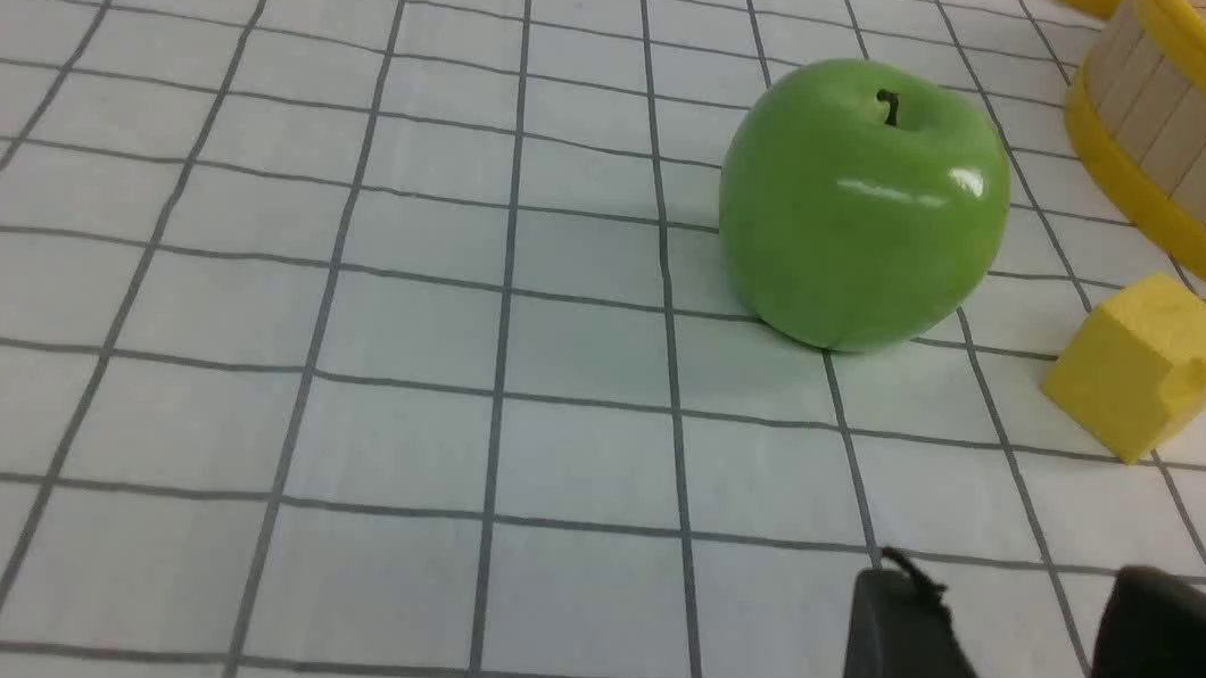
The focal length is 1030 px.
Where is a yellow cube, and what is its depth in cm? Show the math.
Pixel: (1145, 362)
Edges: (1088, 431), (1200, 299)
Size in pixels = √((1200 − 1088)² + (431 − 299)²) = 173 px
Real size ≈ 4.8 cm
Depth = focal length × real size / size in pixels = 1030 × 4.8 / 173 = 28.6 cm
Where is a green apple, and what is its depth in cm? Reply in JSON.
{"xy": [862, 203], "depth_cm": 26.3}
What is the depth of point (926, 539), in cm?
26.7
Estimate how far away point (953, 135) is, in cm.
27.0
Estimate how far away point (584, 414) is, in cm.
27.2
